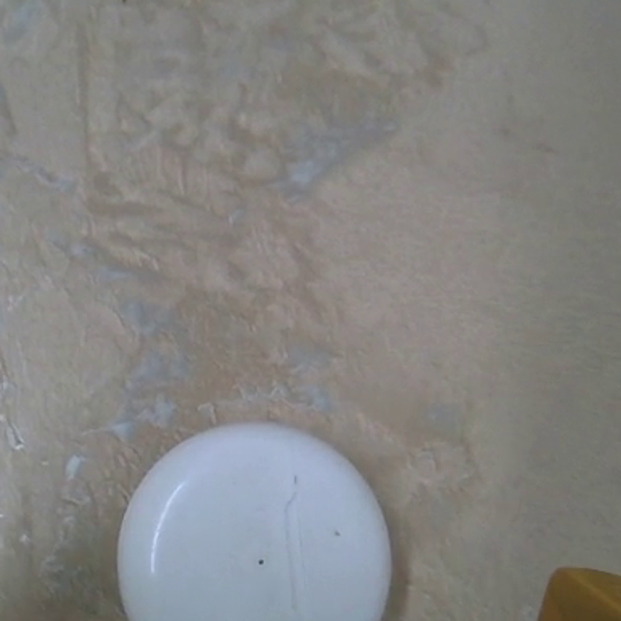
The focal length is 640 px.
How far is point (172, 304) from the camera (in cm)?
13.8
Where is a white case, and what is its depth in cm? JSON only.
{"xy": [254, 563], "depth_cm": 10.8}
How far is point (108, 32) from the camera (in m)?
0.151
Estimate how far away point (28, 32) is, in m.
0.149
